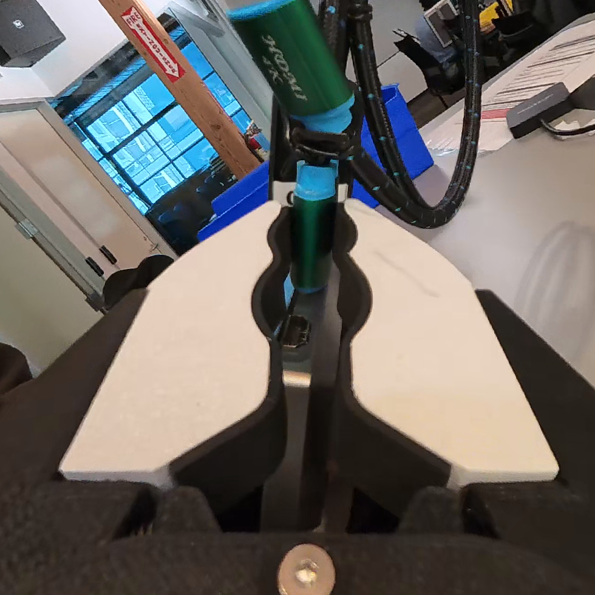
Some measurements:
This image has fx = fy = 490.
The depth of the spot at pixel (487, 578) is 5 cm.
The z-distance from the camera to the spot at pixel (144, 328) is 9 cm.
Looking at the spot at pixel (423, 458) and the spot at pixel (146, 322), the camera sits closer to the spot at pixel (423, 458).
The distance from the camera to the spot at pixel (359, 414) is 7 cm.
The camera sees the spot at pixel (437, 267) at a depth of 10 cm.
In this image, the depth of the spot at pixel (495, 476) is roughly 7 cm.
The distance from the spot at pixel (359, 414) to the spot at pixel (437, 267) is 4 cm.
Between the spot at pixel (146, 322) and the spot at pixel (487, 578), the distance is 6 cm.
